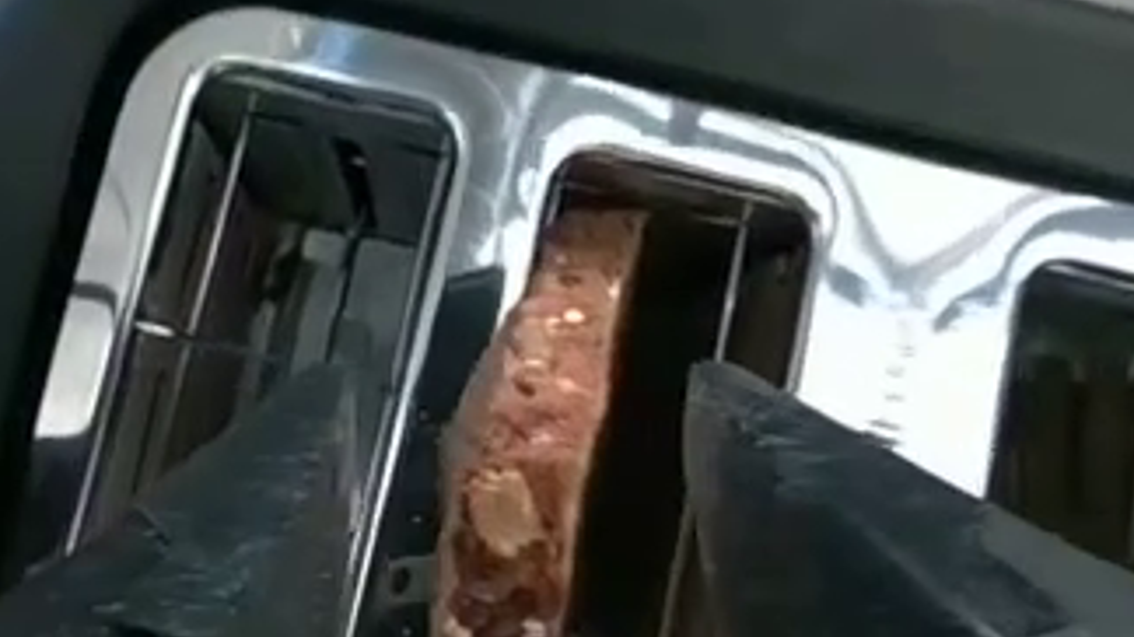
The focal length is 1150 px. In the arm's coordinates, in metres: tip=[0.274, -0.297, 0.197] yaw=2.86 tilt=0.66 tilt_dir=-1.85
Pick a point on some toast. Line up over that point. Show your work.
Toast: pixel (512, 526)
Where the gripper would land: (531, 451)
Gap right in the picture ≈ -0.002 m
Gap up in the picture ≈ -0.009 m
Picture right, in the arm's axes = (cos(yaw), sin(yaw)) = (cos(2.86), sin(2.86)) = (-0.961, 0.278)
Picture up, in the arm's axes = (-sin(yaw), cos(yaw)) = (-0.278, -0.961)
Move = gap right · picture right + gap up · picture up = -0.002 · (-0.961, 0.278) + (-0.009) · (-0.278, -0.961) = (0.004, 0.008) m
New position = tip + move = (0.274, -0.297) + (0.004, 0.008) = (0.278, -0.289) m
Distance to move = √(0.004² + 0.008²) = 0.009 m
Lined up to begin with (within 0.02 m)? 0.009 < 0.02, so yes
